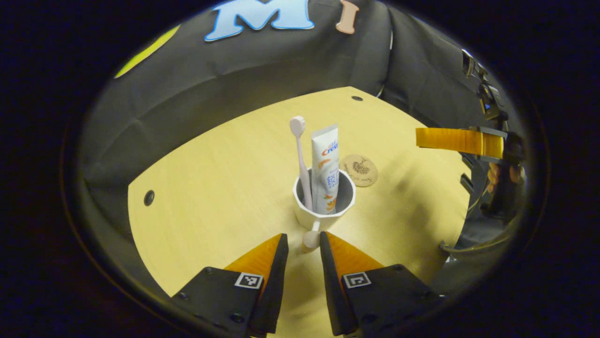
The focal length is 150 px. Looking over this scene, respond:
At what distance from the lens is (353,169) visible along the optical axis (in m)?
0.35

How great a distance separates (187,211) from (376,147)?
0.54 meters

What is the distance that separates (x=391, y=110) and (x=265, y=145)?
61.6 cm

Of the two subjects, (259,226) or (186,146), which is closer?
(259,226)

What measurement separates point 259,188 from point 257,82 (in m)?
0.47

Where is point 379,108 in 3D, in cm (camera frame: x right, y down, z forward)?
(36.7, -33.3, 56.7)

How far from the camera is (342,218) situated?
0.902 ft

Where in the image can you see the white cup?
(311, 218)

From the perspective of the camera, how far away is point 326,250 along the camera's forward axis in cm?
11.0

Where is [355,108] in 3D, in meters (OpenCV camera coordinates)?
(0.234, -0.306, 0.550)

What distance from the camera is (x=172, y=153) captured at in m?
0.39

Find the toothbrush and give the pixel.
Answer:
(300,155)

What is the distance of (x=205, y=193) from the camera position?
305 millimetres

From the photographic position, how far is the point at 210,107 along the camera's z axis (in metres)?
0.44

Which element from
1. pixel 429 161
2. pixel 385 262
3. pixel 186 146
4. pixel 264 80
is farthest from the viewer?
pixel 264 80

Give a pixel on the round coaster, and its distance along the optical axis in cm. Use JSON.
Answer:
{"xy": [358, 170], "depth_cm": 34.6}

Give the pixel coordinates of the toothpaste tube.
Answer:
(326, 169)

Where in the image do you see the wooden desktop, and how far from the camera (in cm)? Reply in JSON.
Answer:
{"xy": [211, 188], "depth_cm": 31.4}

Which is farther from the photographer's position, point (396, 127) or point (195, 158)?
point (396, 127)

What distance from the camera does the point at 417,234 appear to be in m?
0.23

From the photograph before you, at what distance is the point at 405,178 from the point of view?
1.059ft

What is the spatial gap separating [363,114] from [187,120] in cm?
68.2
